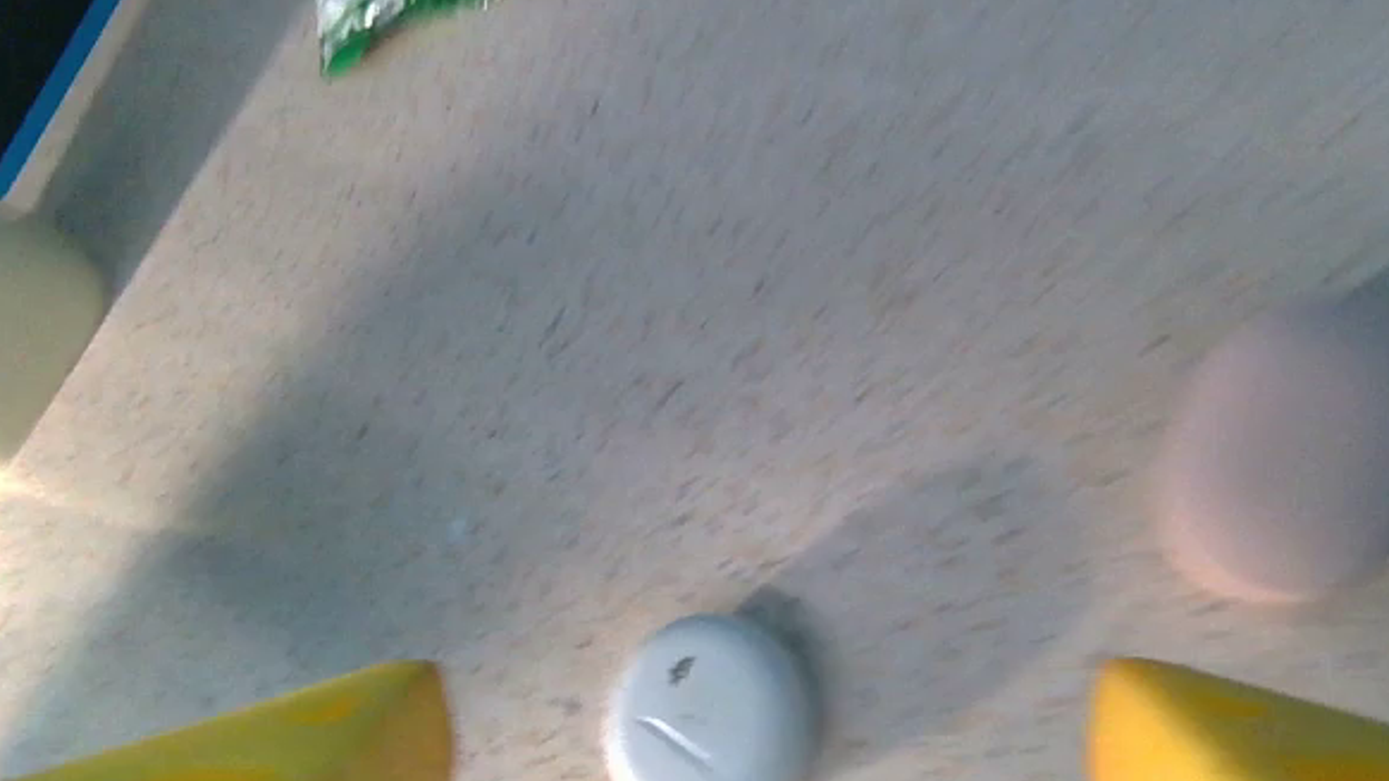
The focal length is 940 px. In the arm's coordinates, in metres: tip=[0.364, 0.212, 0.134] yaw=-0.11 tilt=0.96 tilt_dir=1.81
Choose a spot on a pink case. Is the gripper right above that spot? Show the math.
Pink case: at (1297, 457)
Where the gripper would land: (1036, 744)
Offset right in the image ≈ 0.059 m
Offset up in the image ≈ 0.048 m
Image right, in the arm's axes = (cos(yaw), sin(yaw)) = (cos(-0.11), sin(-0.11)) = (0.994, -0.110)
Image up, in the arm's axes = (-sin(yaw), cos(yaw)) = (0.110, 0.994)
Move = offset right × image right + offset up × image up = 0.059 × (0.994, -0.110) + 0.048 × (0.110, 0.994) = (0.064, 0.041) m
Goal = tip + move = (0.364, 0.212) + (0.064, 0.041) = (0.428, 0.253) m
Length of the move = √(0.064² + 0.041²) = 0.076 m
Lined up (within 0.02 m)? 0.076 ≥ 0.02, so no
